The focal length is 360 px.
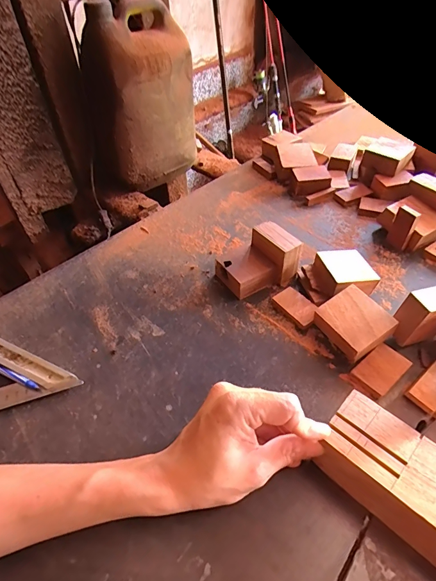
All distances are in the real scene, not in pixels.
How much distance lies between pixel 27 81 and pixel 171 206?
0.30 m

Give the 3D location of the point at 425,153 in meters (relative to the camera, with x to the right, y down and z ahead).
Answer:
(0.325, -0.214, 0.591)

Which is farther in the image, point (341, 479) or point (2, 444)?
point (2, 444)

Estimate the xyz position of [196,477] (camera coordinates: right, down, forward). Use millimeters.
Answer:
(-16, 134, 252)

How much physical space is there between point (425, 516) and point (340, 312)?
7.75 inches

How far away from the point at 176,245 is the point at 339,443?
1.134 ft

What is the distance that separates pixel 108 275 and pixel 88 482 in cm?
28.9

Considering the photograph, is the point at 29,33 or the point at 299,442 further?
the point at 29,33

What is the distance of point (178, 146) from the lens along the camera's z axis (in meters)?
0.71

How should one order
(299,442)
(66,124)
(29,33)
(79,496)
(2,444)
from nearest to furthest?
(79,496) → (299,442) → (2,444) → (29,33) → (66,124)

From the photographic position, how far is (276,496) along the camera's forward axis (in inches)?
11.62

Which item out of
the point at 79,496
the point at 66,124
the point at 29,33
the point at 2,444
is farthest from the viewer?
the point at 66,124

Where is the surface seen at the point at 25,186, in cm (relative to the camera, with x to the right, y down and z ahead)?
(-35.2, -19.0, 65.2)

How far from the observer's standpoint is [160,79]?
2.046ft

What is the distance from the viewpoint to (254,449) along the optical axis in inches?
10.65

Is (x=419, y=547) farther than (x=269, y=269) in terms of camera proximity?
No

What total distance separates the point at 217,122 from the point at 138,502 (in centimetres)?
174.9

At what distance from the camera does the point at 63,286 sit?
475 mm

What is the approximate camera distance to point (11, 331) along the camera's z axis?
422 millimetres

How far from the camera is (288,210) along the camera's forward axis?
58.3cm

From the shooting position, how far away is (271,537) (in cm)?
27.5

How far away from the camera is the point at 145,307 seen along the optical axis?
17.63 inches

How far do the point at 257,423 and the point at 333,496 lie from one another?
0.10m
